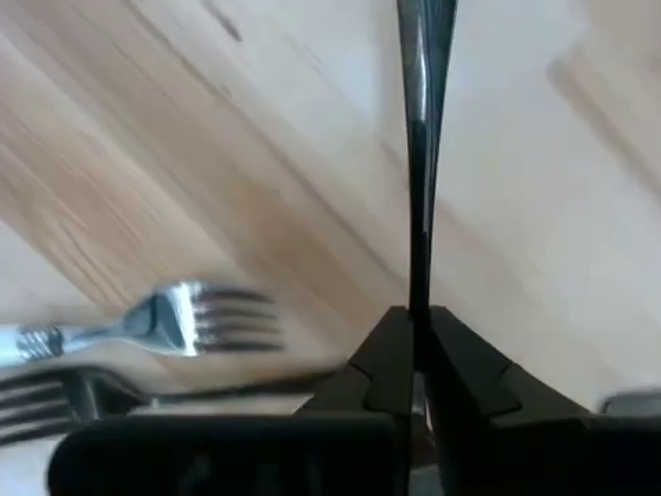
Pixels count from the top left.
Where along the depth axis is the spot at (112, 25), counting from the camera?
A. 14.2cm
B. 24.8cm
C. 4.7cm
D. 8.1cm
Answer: A
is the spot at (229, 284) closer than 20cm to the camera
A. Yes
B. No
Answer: A
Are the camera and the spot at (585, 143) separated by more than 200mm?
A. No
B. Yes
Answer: A
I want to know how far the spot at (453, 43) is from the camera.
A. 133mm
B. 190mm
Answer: A
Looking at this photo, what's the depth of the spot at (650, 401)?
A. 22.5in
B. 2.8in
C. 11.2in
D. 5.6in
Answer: D
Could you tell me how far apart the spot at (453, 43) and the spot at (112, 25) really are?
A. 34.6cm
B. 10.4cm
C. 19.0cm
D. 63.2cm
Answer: B
